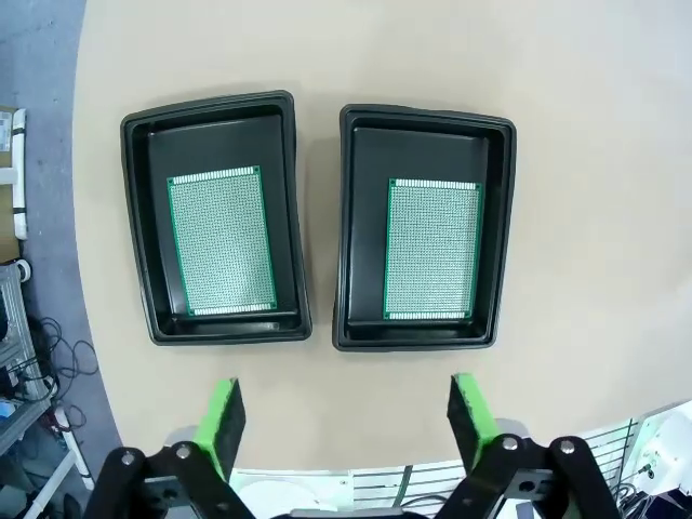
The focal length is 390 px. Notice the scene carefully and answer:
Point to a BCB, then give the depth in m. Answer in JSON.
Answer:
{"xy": [222, 241], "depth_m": 0.308}

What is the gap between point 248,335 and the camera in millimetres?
304

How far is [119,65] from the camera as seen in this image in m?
0.268

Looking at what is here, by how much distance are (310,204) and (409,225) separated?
0.266ft

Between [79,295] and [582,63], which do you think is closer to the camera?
[582,63]

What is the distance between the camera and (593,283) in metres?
0.342

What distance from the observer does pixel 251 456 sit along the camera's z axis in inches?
14.26

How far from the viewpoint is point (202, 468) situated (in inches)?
3.55

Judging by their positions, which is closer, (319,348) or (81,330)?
(319,348)

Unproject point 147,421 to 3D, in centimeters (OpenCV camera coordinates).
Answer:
(-20.9, 16.3, 34.7)

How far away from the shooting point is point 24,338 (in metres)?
1.072

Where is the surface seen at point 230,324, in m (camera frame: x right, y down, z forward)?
(-0.098, 0.051, 0.316)

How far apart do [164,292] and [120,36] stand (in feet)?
0.775

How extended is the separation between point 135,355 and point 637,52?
1.987 ft

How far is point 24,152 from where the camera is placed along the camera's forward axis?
3.455ft

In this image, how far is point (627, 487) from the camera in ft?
1.917

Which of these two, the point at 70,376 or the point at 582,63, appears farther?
the point at 70,376

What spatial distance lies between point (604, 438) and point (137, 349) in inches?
30.11
